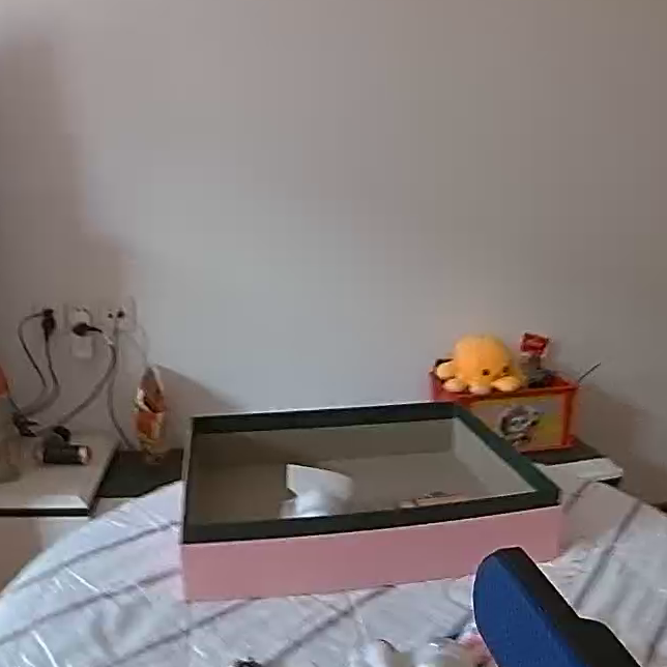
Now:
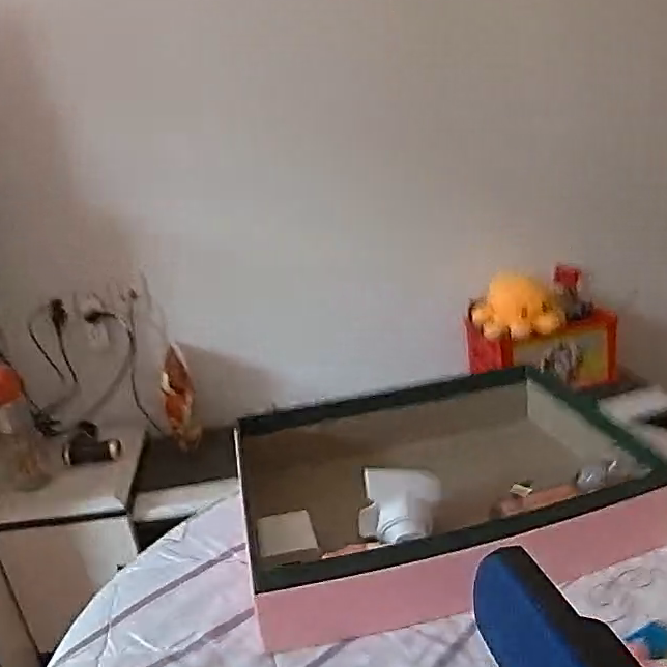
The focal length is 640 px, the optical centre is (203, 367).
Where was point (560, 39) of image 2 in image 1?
[554, 119]
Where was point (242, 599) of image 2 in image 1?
[172, 558]
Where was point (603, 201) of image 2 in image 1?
[577, 276]
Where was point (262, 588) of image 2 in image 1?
[187, 541]
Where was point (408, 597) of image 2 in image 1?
[312, 568]
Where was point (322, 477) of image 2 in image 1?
[258, 474]
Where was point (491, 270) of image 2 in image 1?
[461, 334]
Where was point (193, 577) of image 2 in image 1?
[134, 539]
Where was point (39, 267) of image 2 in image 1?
[36, 277]
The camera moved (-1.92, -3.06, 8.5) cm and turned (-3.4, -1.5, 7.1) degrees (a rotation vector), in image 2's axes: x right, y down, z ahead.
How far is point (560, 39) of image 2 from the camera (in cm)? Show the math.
In image 1: (554, 119)
Lens distortion: too large to triangulate
Depth ≈ 124.0 cm
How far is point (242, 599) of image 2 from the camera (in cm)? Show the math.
In image 1: (172, 558)
Lens distortion: too large to triangulate
Depth ≈ 39.8 cm
